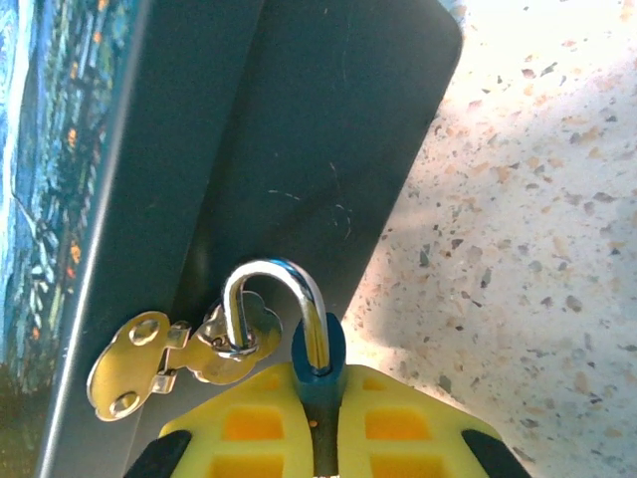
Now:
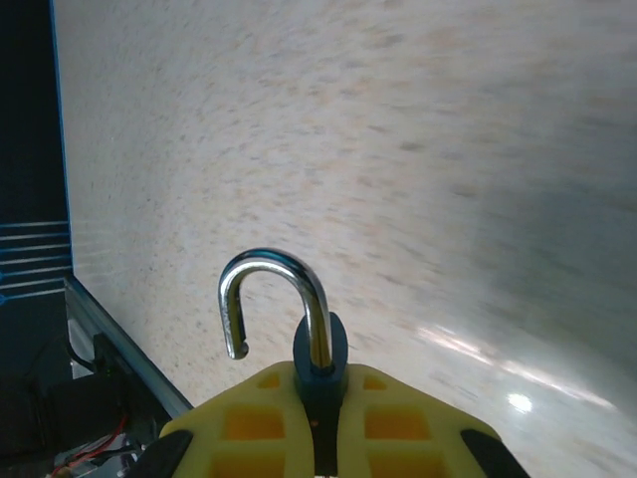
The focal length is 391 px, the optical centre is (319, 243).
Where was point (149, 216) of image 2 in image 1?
out of view
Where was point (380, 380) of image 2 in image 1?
on the gripper
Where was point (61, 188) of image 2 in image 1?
out of view
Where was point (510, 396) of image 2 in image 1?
out of view
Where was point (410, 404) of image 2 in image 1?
on the gripper
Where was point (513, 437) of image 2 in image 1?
out of view
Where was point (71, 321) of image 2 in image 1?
out of view
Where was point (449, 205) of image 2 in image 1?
out of view
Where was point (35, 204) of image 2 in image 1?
out of view
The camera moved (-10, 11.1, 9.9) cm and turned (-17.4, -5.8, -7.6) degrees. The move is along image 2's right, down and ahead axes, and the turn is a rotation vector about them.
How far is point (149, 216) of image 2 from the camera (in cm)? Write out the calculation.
Match in image 1: out of view, so can't triangulate
Depth by eye ≈ 31.4 cm
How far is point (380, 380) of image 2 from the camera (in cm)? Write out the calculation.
Match in image 1: it moves with the camera, so can't triangulate
Depth by eye ≈ 8.1 cm
